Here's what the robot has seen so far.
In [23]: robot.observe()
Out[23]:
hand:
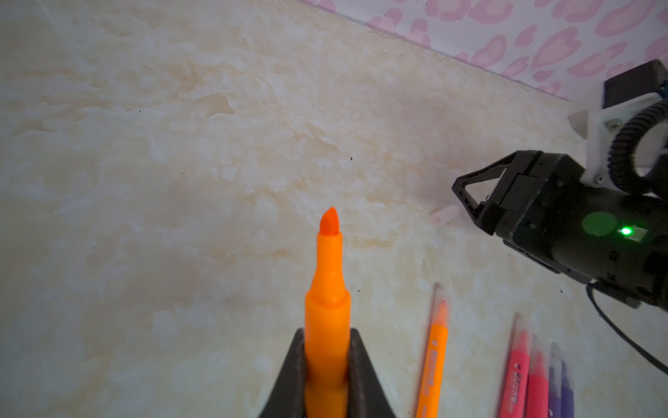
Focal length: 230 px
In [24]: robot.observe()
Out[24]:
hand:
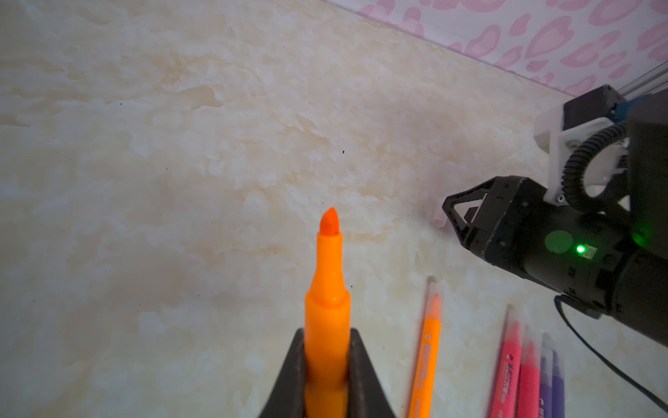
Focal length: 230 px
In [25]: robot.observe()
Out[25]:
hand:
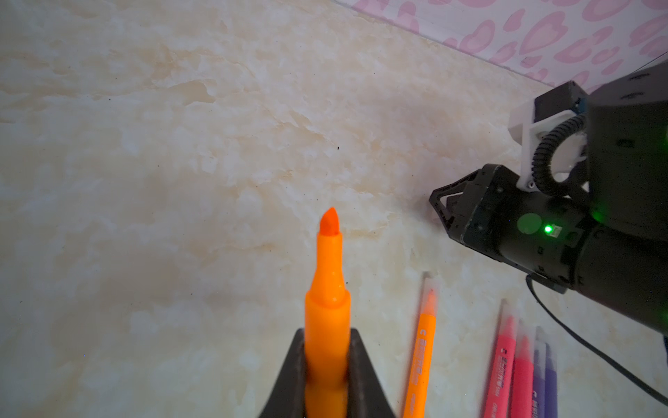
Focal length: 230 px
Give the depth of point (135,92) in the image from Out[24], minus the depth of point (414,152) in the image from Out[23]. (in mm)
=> -93 mm.
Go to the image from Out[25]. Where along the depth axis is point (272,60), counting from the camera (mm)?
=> 291 mm.
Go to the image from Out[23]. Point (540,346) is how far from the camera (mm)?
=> 272 mm.
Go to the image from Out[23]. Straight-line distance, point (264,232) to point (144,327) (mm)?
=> 111 mm.
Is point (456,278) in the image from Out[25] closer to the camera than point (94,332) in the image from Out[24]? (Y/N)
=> N.
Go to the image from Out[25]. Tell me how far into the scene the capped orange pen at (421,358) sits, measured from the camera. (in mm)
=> 216 mm.
